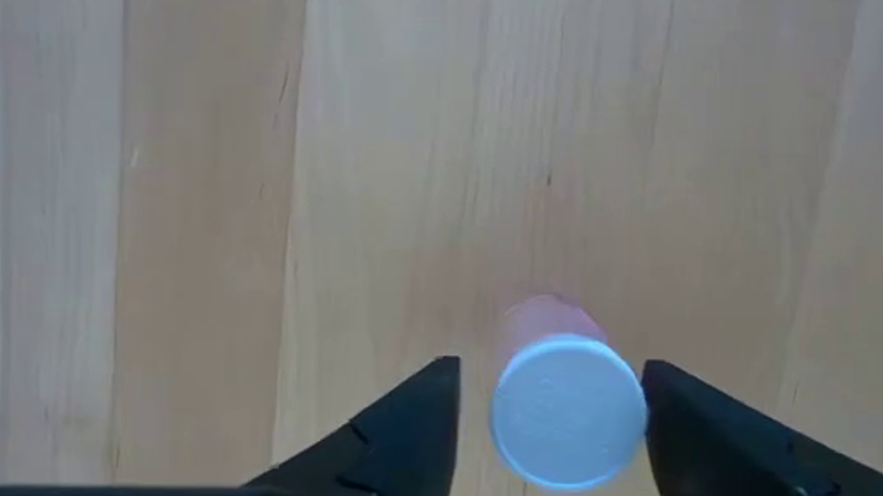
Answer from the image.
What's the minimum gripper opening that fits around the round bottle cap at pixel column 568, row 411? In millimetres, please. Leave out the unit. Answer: 27
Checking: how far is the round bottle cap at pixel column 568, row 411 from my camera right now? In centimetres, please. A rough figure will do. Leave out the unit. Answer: 9
